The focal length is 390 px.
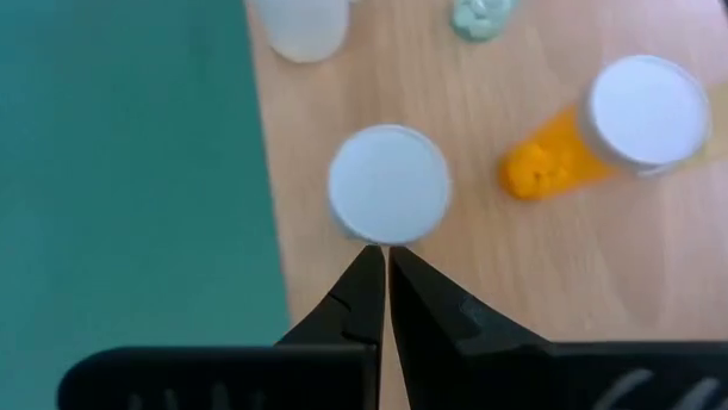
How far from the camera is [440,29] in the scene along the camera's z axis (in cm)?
16.1

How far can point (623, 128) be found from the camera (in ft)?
0.287

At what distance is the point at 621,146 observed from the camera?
8.7 cm

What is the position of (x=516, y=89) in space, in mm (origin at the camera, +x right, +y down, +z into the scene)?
(61, -46, 157)

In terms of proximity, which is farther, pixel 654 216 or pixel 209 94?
pixel 209 94

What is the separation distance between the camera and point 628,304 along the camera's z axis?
0.470 feet

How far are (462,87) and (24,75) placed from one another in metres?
0.364

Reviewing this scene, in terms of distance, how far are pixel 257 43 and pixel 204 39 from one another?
197 millimetres

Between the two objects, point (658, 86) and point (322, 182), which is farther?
point (322, 182)

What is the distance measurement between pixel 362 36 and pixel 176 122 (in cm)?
21.0

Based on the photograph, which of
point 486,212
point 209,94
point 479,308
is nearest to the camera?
point 479,308

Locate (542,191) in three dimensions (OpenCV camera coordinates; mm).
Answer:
(63, -5, 138)

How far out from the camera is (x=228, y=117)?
0.306m

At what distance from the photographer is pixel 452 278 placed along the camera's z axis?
0.469 feet

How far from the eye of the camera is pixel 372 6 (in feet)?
0.532

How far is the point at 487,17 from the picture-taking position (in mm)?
152

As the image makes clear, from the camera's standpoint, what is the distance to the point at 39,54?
316 mm

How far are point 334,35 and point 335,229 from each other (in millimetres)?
74

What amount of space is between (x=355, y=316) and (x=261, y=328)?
24.0 centimetres

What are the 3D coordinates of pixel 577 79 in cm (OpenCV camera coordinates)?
(8.7, -5.1, 15.9)

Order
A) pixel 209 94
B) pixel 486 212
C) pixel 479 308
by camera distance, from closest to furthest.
pixel 479 308 < pixel 486 212 < pixel 209 94

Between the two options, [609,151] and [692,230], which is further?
[692,230]

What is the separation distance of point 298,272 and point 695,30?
0.631 ft
